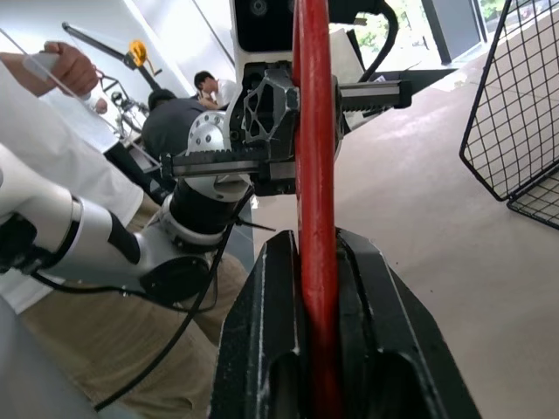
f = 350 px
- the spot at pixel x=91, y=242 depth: 273 millimeters
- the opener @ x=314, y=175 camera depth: 64 millimeters
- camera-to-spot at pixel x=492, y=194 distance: 303 millimeters
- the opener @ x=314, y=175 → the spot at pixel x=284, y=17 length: 130 millimeters
